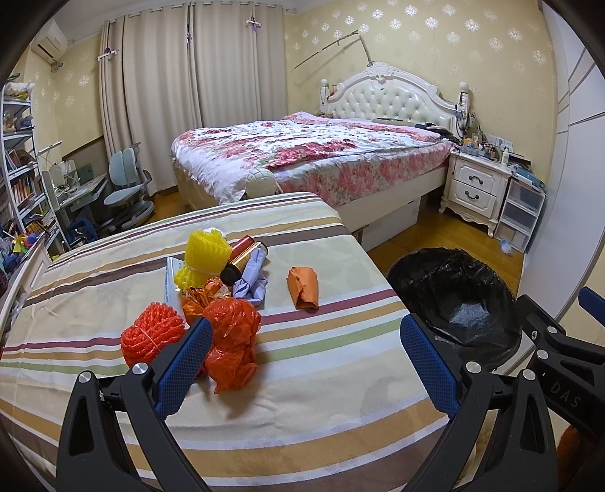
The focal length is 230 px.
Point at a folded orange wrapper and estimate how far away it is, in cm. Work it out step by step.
Position in the image: (303, 288)
Edge pixels: (288, 288), (318, 288)
Apparent span = 318 - 288 = 30 px
Real span ≈ 3.1 cm
Distance from the camera = focal length × real span / apparent span = 230 × 3.1 / 30 = 23.8 cm
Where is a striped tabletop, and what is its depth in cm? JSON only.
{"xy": [340, 363], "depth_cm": 18.0}
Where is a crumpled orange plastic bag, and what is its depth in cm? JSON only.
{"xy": [233, 341], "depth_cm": 15.1}
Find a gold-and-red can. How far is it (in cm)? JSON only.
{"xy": [246, 259], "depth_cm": 27.0}
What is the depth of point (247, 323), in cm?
16.5
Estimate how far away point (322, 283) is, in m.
0.26
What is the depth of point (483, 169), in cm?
124.5
